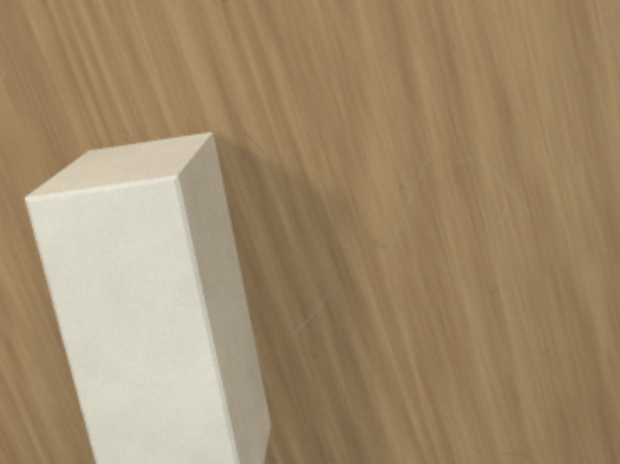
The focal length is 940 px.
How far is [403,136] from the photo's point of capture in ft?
1.136

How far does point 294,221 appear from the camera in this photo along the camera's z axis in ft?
1.173

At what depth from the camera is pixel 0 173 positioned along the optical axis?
0.358 meters

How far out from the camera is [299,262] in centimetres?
36.2

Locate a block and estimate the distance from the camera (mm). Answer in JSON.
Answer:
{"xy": [156, 334], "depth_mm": 293}

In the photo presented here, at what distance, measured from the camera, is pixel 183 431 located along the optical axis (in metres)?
0.303

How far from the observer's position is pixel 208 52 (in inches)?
13.43

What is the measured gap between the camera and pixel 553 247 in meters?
0.355

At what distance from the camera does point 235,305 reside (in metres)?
0.341
